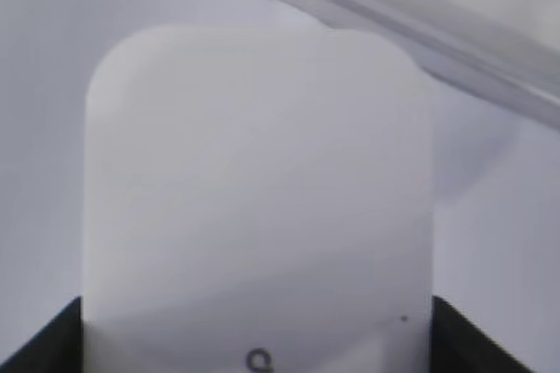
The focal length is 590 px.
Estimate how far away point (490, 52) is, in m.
0.24
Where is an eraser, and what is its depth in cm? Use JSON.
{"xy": [258, 245], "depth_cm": 10.5}
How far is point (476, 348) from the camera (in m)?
0.09
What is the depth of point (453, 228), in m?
0.25
